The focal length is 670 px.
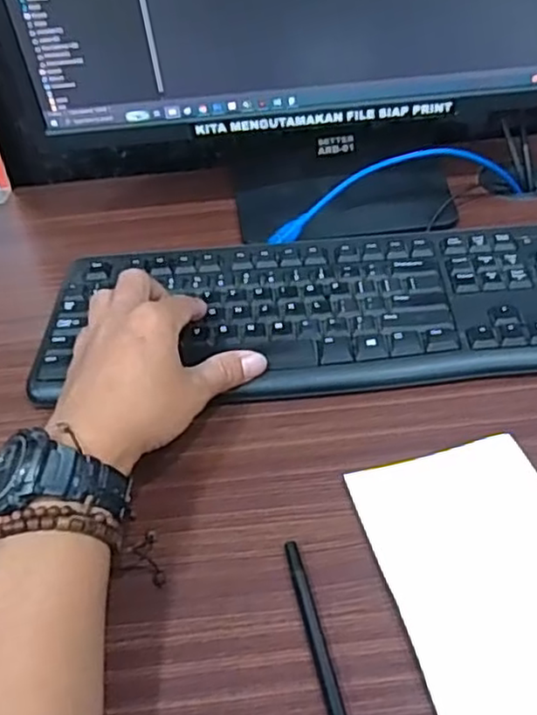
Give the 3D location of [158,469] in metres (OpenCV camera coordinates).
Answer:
(-0.066, 0.068, 0.413)

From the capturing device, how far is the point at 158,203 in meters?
0.646

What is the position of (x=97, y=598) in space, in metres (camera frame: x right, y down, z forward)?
(-0.076, 0.108, 0.308)

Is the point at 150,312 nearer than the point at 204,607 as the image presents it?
No

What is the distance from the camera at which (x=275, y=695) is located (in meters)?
0.315

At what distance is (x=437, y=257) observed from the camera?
0.499 m

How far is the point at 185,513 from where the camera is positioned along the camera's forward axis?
38.9cm

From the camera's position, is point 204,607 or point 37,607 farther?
point 204,607

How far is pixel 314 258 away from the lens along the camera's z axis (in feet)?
1.680

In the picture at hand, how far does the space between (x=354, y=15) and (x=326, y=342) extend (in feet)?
0.855

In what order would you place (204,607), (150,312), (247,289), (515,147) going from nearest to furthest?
1. (204,607)
2. (150,312)
3. (247,289)
4. (515,147)

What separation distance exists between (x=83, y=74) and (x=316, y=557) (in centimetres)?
40.3

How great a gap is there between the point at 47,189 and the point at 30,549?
1.576 ft

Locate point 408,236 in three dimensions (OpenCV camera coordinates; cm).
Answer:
(11.1, -9.6, 52.0)

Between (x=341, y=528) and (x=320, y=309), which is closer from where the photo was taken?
(x=341, y=528)

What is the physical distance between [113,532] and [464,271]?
1.013 feet

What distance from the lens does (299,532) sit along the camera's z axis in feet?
1.218

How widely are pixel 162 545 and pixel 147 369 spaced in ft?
0.319

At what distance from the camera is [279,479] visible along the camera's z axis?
1.309 feet

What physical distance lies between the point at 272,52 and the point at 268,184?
122mm

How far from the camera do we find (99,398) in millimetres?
359

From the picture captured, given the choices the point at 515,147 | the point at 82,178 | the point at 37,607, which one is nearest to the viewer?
the point at 37,607

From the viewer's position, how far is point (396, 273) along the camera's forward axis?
49.0 cm
